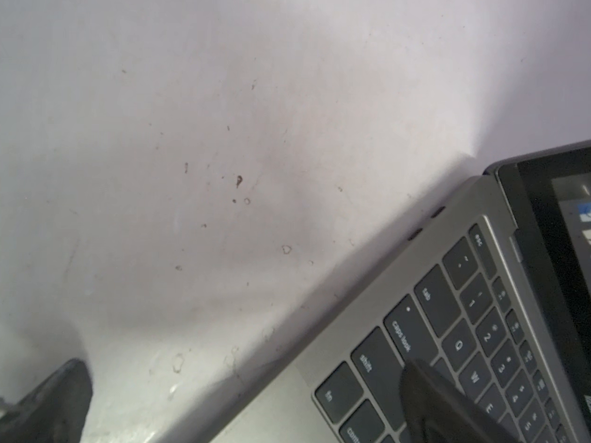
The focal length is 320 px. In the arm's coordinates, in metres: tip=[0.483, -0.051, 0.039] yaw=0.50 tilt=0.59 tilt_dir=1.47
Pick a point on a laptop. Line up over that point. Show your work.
Laptop: pixel (543, 290)
Spot straight below the gripper: (231, 350)
Error right in the picture ≈ 0.155 m
Error up in the picture ≈ 0.009 m
Picture right, in the arm's axes = (cos(yaw), sin(yaw)) = (cos(0.50), sin(0.50)) = (0.878, 0.479)
Picture up, in the arm's axes = (-sin(yaw), cos(yaw)) = (-0.479, 0.878)
Move = error right × picture right + error up × picture up = 0.155 × (0.878, 0.479) + 0.009 × (-0.479, 0.878) = (0.132, 0.082) m
Goal = tip + move = (0.483, -0.051) + (0.132, 0.082) = (0.615, 0.031) m
Distance to move = √(0.132² + 0.082²) = 0.155 m
Lined up before the move (within 0.02 m)? 0.155 ≥ 0.02, so no
